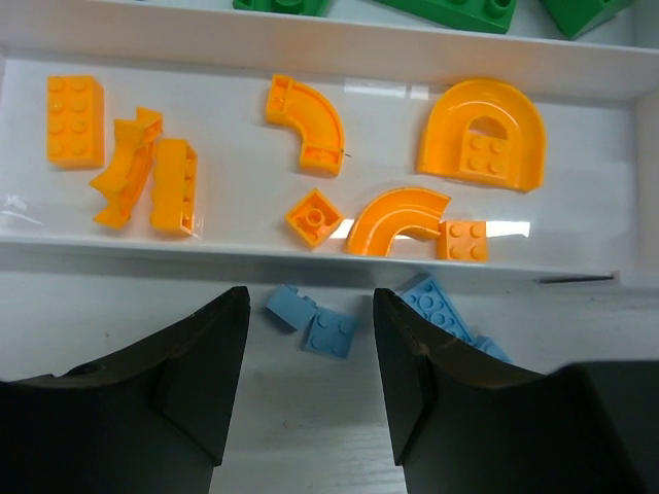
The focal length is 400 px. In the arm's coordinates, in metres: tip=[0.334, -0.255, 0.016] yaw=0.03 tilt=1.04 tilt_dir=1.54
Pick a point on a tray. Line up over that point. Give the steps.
Tray: at (596, 206)
Spot straight below the gripper: (315, 297)
Gap right in the image ~ 0.117 m
Gap up in the image ~ 0.037 m
Image right, in the arm's axes = (cos(yaw), sin(yaw)) = (cos(0.03), sin(0.03)) = (1.000, 0.030)
Image up, in the arm's axes = (-sin(yaw), cos(yaw)) = (-0.030, 1.000)
Move = gap right * image right + gap up * image up = 0.117 * (1.000, 0.030) + 0.037 * (-0.030, 1.000) = (0.116, 0.041) m
Target = tip + move = (0.334, -0.255) + (0.116, 0.041) = (0.450, -0.214) m
Length of the move = sqrt(0.116**2 + 0.041**2) = 0.123 m
Lined up before moving (within 0.02 m)? 0.123 >= 0.02, so no
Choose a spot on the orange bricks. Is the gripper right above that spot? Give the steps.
Orange bricks: at (74, 121)
Spot straight below the gripper: (315, 297)
Gap right in the image ~ -0.086 m
Gap up in the image ~ 0.063 m
Image right, in the arm's axes = (cos(yaw), sin(yaw)) = (cos(0.03), sin(0.03)) = (1.000, 0.030)
Image up, in the arm's axes = (-sin(yaw), cos(yaw)) = (-0.030, 1.000)
Move = gap right * image right + gap up * image up = -0.086 * (1.000, 0.030) + 0.063 * (-0.030, 1.000) = (-0.088, 0.060) m
Target = tip + move = (0.334, -0.255) + (-0.088, 0.060) = (0.246, -0.195) m
Length of the move = sqrt((-0.088)**2 + 0.060**2) = 0.107 m
Lined up (within 0.02 m)? 0.107 >= 0.02, so no
